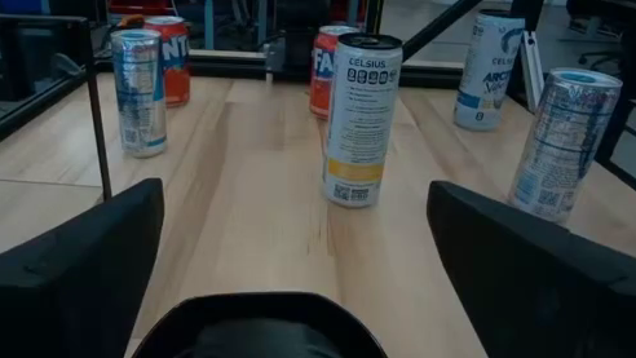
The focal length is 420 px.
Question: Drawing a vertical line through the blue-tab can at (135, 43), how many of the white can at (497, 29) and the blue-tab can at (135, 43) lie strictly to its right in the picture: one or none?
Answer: One.

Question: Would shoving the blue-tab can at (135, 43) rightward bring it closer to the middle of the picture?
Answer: Yes.

